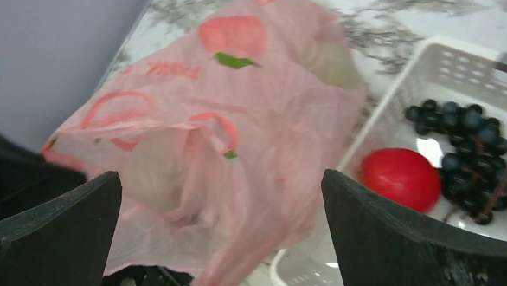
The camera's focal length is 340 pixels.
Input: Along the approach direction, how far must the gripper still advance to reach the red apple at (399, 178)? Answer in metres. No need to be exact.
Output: 0.09m.
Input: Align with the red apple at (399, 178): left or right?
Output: Right.
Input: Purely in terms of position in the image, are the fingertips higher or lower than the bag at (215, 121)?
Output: Lower.
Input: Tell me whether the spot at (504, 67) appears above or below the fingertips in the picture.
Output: Above.
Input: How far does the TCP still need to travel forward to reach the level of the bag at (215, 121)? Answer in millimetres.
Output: 118mm.
